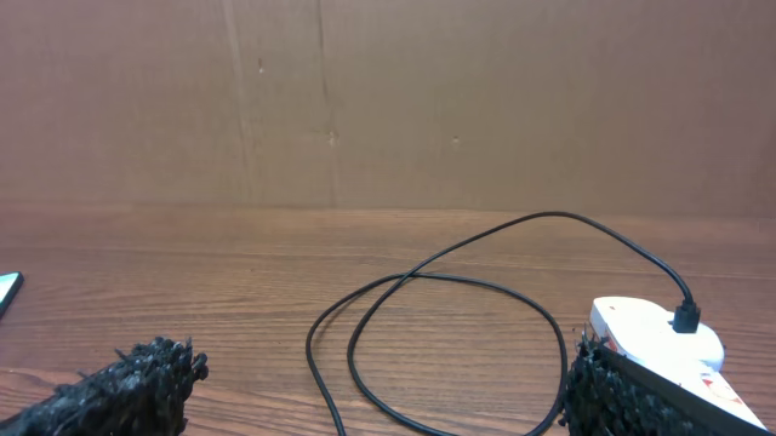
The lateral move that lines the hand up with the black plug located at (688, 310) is 0.213 meters right.
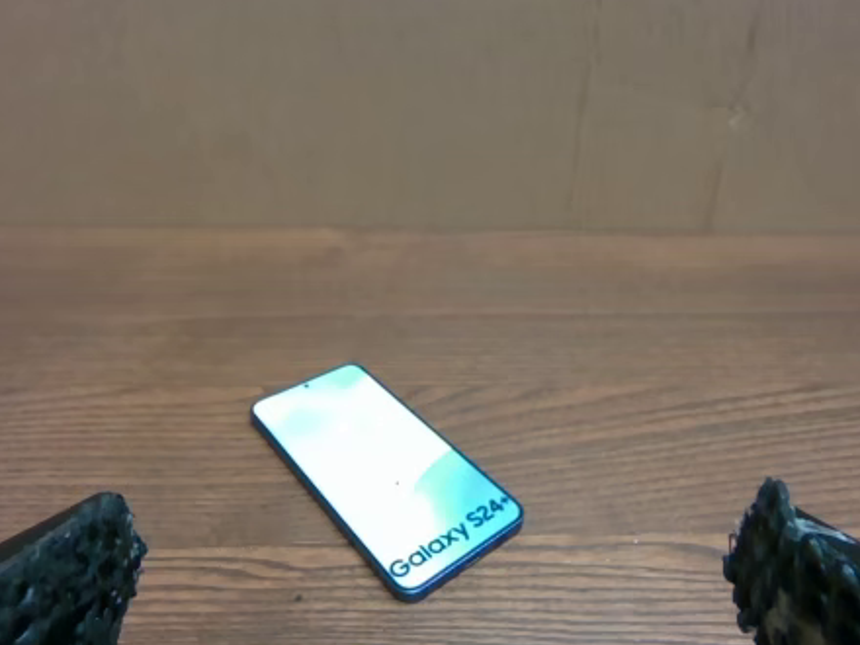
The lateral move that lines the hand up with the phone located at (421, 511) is 0.012 meters left.
